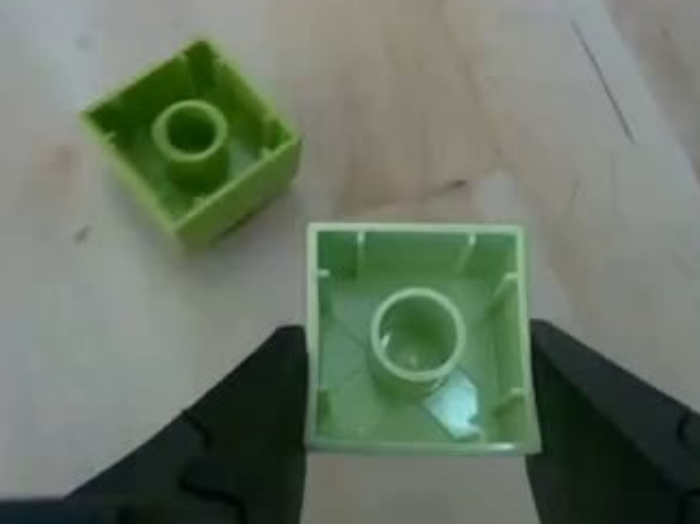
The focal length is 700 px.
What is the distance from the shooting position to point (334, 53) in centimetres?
17.2

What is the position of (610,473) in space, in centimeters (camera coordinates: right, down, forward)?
(2.7, 2.2, 7.3)

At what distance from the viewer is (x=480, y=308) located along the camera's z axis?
0.345ft

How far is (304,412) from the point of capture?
0.293 ft

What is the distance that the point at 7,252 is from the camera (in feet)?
0.49

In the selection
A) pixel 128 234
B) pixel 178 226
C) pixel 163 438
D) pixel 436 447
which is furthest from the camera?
pixel 128 234

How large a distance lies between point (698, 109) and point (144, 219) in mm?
141

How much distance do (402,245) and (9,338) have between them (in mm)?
90

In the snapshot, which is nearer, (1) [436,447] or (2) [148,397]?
(1) [436,447]

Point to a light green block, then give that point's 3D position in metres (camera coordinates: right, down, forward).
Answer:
[419,338], at (0.010, 0.011, 0.104)

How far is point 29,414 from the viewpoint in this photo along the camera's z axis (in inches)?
5.54

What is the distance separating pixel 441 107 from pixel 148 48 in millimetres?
72

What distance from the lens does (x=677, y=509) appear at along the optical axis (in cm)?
6.1

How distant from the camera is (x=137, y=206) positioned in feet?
0.51

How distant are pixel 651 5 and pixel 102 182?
150 mm

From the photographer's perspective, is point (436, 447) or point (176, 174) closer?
point (436, 447)

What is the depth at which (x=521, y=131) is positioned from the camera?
0.17 meters

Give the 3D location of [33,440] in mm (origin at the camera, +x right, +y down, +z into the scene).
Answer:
(-62, 35, 139)
